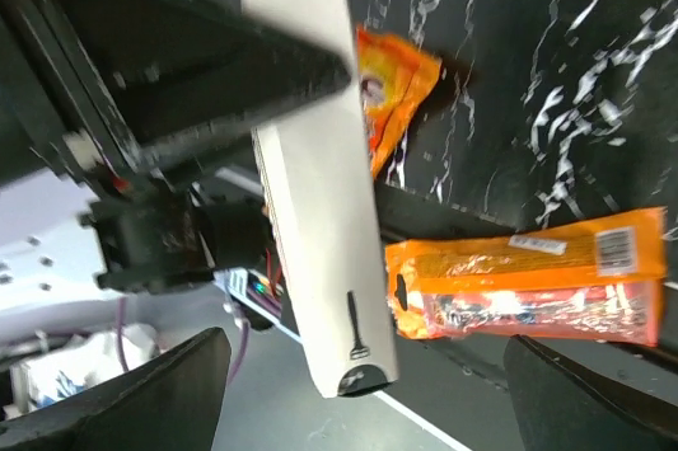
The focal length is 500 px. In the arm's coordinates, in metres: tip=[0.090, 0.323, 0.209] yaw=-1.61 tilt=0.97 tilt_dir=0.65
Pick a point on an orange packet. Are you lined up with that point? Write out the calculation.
Orange packet: at (397, 74)
Spot straight below the gripper: (582, 274)
Offset right in the image ≈ -0.118 m
Offset up in the image ≈ 0.120 m
Image right, in the arm's axes = (cos(yaw), sin(yaw)) = (cos(-1.61), sin(-1.61)) = (-0.039, -0.999)
Image up, in the arm's axes = (-sin(yaw), cos(yaw)) = (0.999, -0.039)
Move = offset right × image right + offset up × image up = -0.118 × (-0.039, -0.999) + 0.120 × (0.999, -0.039) = (0.124, 0.113) m
Target = tip + move = (0.090, 0.323) + (0.124, 0.113) = (0.214, 0.436) m
Distance to move = √(0.124² + 0.113²) = 0.168 m
Lined up (within 0.02 m)? 0.168 ≥ 0.02, so no
